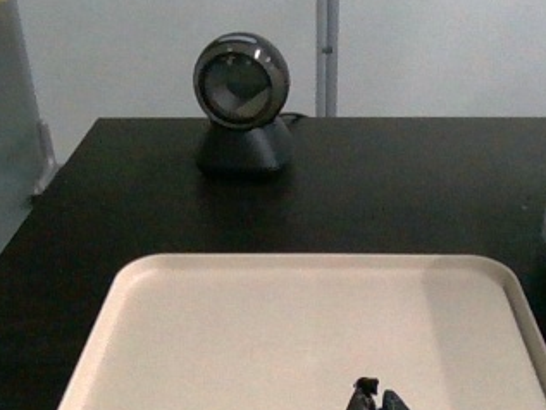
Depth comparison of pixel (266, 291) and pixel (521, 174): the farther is pixel (521, 174).
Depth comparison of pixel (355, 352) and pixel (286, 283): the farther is pixel (286, 283).
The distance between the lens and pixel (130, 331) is 19.4 inches.
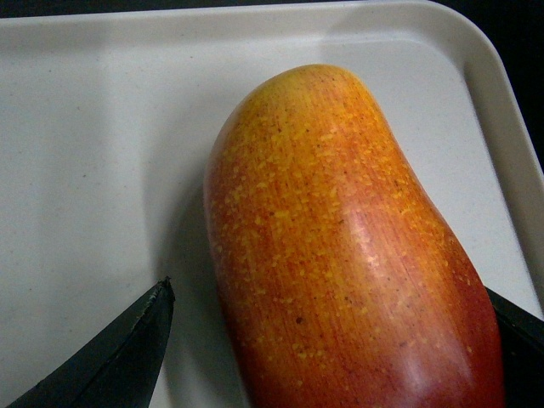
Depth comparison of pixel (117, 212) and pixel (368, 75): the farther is pixel (368, 75).
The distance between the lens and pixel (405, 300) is 2.4 inches.
